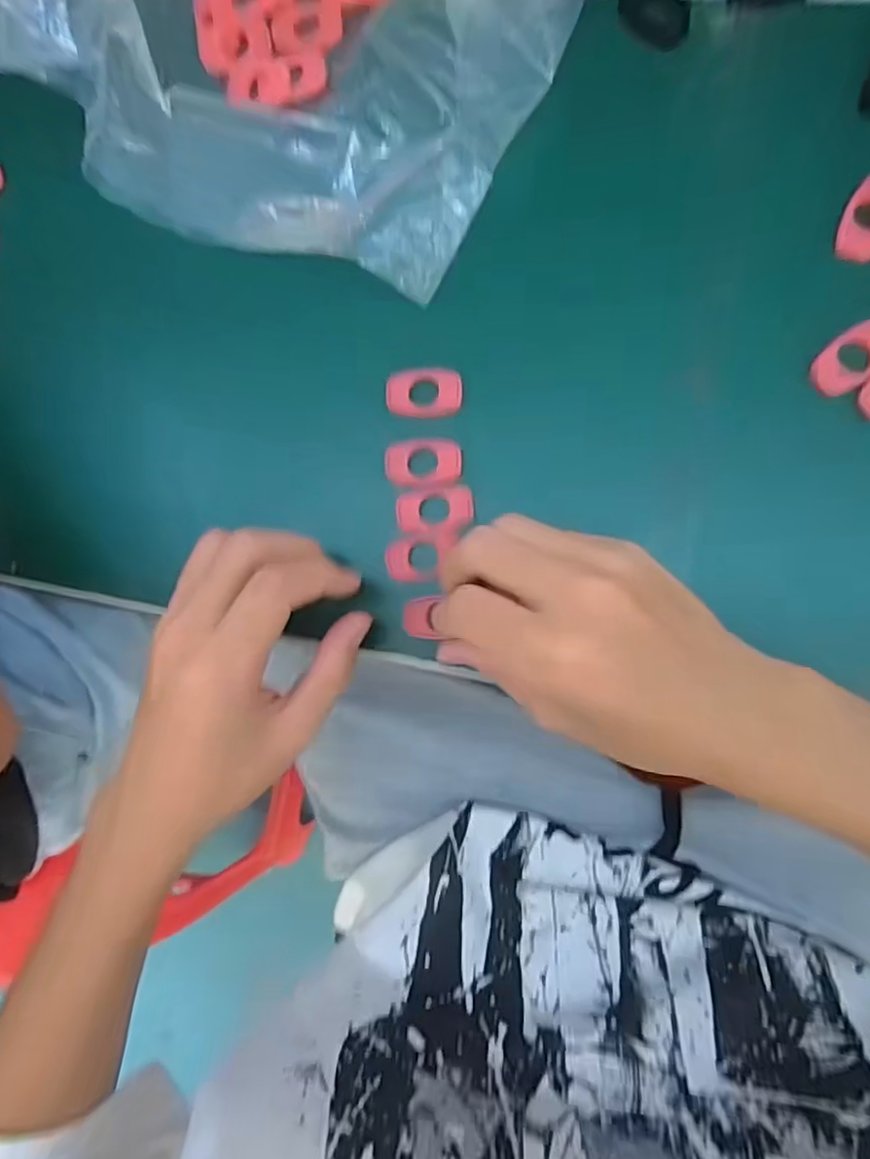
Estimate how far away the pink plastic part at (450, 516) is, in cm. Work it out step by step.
Edge pixels: (395, 511), (474, 506)
Actual size ≈ 3.3 cm
Size in the image = √((474 - 395)² + (511 - 506)²) = 79 px
Focal length ≈ 620 px
Depth = focal length × actual size / size in the image = 620 × 3.3 / 79 = 25.9 cm
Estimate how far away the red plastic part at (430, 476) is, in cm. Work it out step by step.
Edge pixels: (384, 466), (462, 460)
Actual size ≈ 3.3 cm
Size in the image = √((462 - 384)² + (466 - 460)²) = 78 px
Depth = focal length × actual size / size in the image = 620 × 3.3 / 78 = 26.2 cm
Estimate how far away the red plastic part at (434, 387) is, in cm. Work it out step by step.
Edge pixels: (385, 393), (463, 393)
Actual size ≈ 3.3 cm
Size in the image = 463 - 385 = 78 px
Depth = focal length × actual size / size in the image = 620 × 3.3 / 78 = 26.2 cm
